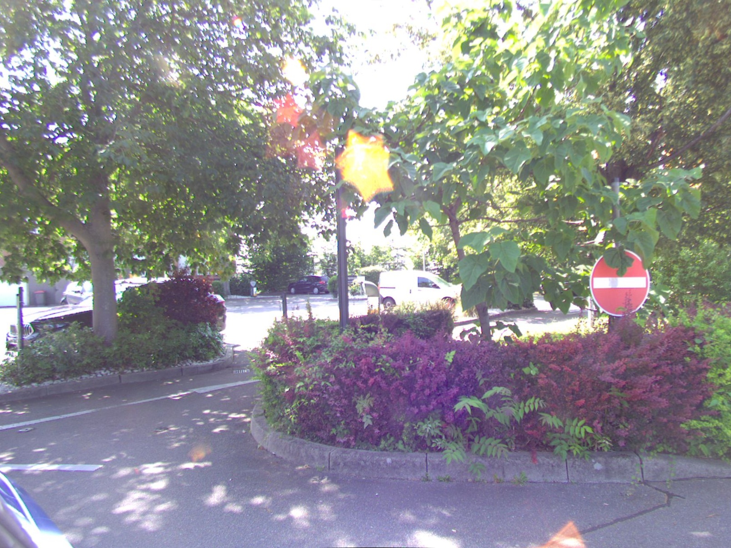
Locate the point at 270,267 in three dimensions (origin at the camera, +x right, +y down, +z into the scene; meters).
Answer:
(-8.41, -0.54, 40.80)

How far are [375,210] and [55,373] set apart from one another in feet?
22.2

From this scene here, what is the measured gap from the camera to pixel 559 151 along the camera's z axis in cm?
329

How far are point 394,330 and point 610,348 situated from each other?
323cm

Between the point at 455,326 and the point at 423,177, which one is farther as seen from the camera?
the point at 455,326

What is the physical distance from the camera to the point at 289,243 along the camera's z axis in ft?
27.6

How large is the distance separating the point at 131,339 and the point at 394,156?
684 centimetres

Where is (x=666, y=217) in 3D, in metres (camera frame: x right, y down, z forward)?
(2.36, -0.43, 3.49)

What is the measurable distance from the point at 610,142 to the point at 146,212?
328 inches

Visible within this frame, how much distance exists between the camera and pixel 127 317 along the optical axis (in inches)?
351

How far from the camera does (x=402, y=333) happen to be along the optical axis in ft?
23.4

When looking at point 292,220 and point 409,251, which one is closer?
point 292,220

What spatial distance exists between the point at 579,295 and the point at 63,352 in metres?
7.75

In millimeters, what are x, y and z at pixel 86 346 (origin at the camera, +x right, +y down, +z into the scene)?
(-4794, 1223, 8016)

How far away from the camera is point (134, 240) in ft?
37.2

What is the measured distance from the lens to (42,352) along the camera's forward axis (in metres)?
7.62

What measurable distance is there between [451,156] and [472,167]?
19 cm

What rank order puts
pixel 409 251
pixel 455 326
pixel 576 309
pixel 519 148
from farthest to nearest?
pixel 409 251, pixel 455 326, pixel 576 309, pixel 519 148

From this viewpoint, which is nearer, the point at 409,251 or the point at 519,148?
the point at 519,148

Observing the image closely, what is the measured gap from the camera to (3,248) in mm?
9121

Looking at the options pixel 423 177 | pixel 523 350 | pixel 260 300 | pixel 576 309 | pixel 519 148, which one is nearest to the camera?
pixel 519 148

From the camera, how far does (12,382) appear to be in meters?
7.16

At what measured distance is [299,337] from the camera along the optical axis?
44.9 ft
